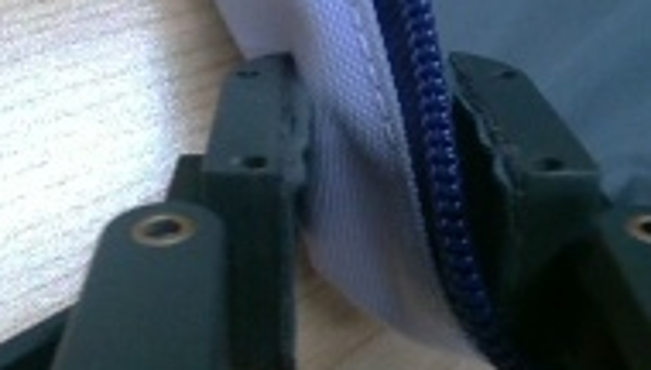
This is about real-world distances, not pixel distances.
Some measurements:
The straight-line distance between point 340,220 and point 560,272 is 2.7 cm.
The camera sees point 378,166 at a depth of 8.5 cm.
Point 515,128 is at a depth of 8.3 cm.
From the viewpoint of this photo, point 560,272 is 8.0 cm away.
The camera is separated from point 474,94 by 9.1 cm.
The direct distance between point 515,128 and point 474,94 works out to 1.0 cm.
